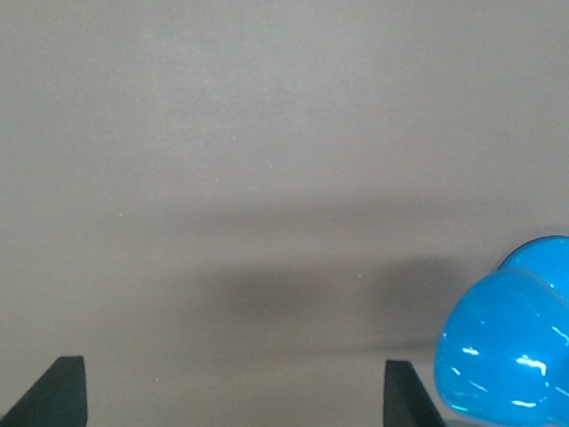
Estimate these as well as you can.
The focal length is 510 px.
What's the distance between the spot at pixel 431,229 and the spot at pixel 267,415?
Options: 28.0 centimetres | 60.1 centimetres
28.0 centimetres
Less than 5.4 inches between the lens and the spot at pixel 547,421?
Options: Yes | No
No
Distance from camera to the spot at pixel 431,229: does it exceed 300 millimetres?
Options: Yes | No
Yes
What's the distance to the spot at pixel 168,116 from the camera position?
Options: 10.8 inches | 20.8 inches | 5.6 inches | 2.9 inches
20.8 inches
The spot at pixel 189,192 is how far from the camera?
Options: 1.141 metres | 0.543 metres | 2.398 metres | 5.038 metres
0.543 metres
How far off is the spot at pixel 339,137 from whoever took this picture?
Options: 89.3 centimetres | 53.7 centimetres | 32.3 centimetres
53.7 centimetres
